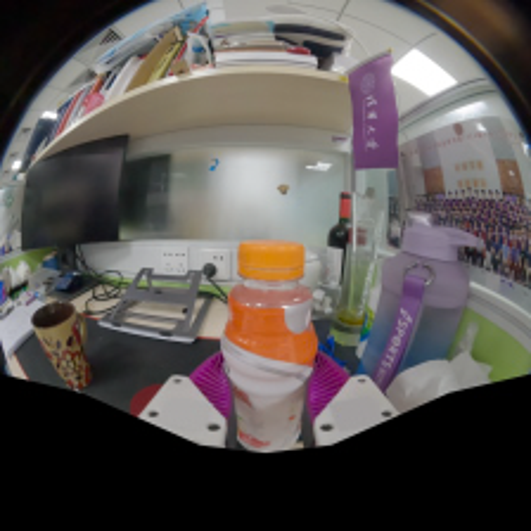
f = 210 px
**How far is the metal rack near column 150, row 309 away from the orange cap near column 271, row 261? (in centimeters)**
Roughly 44.5 cm.

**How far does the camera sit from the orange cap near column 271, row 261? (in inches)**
Roughly 3.7 in.

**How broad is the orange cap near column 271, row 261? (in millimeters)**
Close to 17 mm.

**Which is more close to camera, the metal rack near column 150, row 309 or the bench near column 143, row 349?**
The nearer one is the bench.

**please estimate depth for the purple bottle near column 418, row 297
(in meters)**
The depth is 0.128 m.

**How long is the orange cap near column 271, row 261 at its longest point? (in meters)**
That's around 0.032 m.

